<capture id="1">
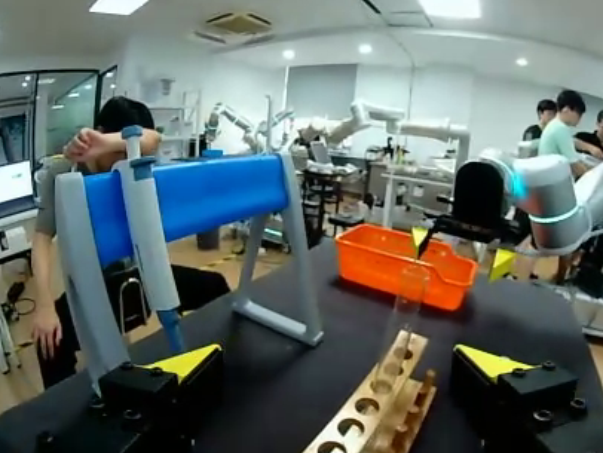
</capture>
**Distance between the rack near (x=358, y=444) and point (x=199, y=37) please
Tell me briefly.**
The straight-line distance between the rack near (x=358, y=444) and point (x=199, y=37) is 504.9 cm.

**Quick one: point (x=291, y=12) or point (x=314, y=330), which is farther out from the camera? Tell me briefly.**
Comparing point (x=291, y=12) and point (x=314, y=330), the more distant object is point (x=291, y=12).

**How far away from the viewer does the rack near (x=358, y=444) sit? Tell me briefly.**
The distance between the lens and the rack near (x=358, y=444) is 19.8 cm.

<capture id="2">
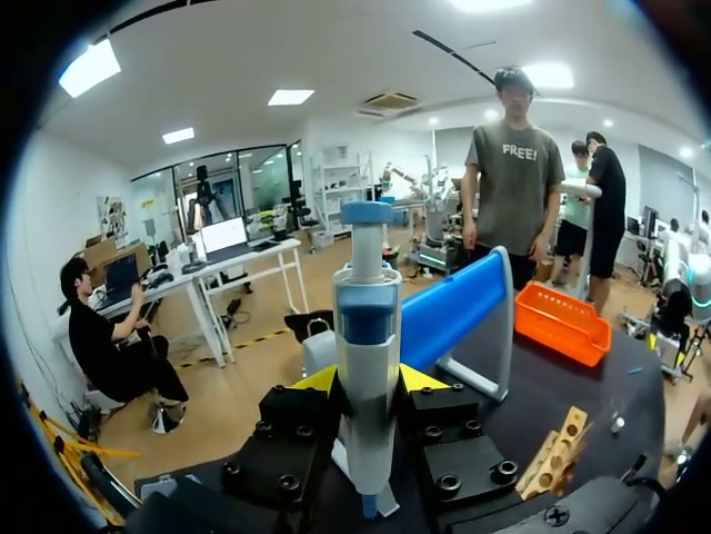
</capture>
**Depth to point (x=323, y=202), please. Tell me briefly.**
The z-distance from the camera to point (x=323, y=202) is 421.0 cm.

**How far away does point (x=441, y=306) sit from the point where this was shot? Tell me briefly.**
Point (x=441, y=306) lies at roughly 20.9 cm from the camera.

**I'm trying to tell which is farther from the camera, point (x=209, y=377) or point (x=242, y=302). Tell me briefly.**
Between point (x=209, y=377) and point (x=242, y=302), the greater distance from the camera belongs to point (x=242, y=302).

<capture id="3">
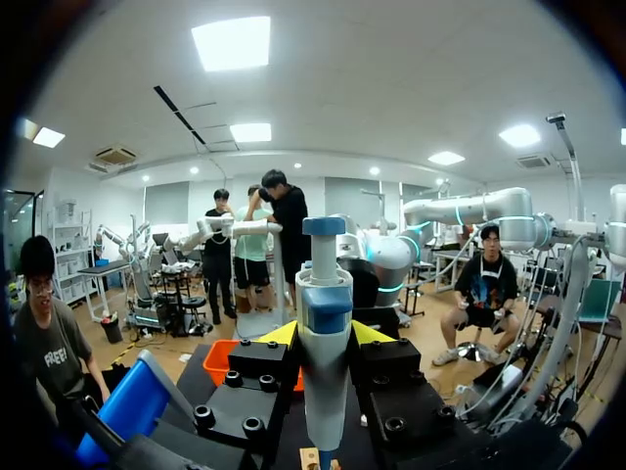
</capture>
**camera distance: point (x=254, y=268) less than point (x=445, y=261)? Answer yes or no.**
Yes.

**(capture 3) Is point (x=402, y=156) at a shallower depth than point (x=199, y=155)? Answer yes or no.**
No.

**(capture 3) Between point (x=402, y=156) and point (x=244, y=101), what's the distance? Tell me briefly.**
Point (x=402, y=156) and point (x=244, y=101) sit about 323.5 cm from each other.

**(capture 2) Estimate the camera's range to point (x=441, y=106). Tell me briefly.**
The camera is separated from point (x=441, y=106) by 325.8 cm.

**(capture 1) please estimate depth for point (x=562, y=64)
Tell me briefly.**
The camera sees point (x=562, y=64) at a depth of 259.6 cm.

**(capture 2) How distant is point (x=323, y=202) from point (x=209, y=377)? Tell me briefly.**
As the crow flies, point (x=209, y=377) to point (x=323, y=202) is 360.1 cm.

